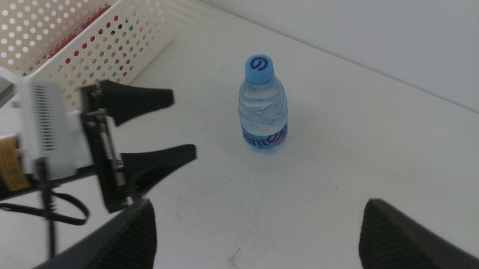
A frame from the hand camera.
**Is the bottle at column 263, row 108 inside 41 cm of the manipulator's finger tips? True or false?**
True

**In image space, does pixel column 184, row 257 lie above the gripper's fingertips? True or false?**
False

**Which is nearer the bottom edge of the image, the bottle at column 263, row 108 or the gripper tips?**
The gripper tips

